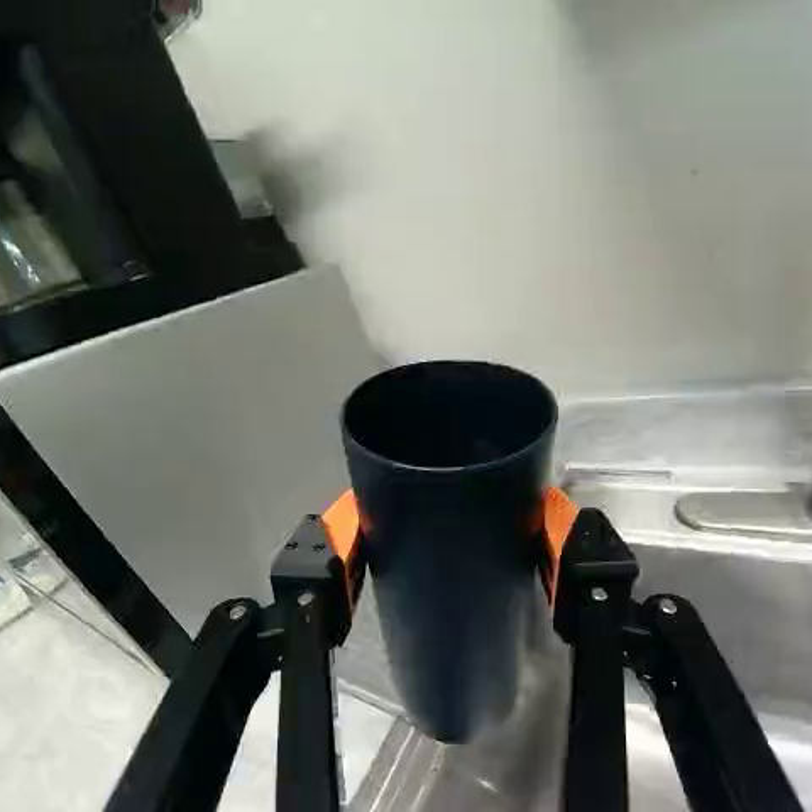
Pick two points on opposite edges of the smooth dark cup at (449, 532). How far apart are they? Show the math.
Real size: about 15.3 cm
Edges: (449, 361), (449, 740)
Apparent size = 740 - 361 = 379 px
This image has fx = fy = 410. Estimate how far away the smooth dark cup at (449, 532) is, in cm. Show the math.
Distance = focal length * real size / apparent size = 410 * 15.3 / 379 = 16.6 cm
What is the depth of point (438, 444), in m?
0.175
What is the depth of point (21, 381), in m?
0.255
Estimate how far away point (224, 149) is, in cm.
43.3
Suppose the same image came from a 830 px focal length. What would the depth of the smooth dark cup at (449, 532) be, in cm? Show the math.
Distance = focal length * real size / apparent size = 830 * 15.3 / 379 = 33.5 cm
